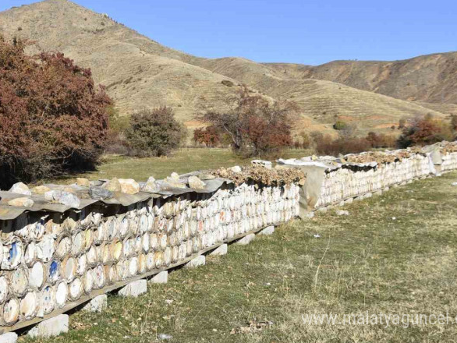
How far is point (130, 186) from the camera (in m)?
5.621
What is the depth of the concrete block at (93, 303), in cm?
485.2
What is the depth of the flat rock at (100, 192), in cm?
495.7
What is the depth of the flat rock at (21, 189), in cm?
480.9
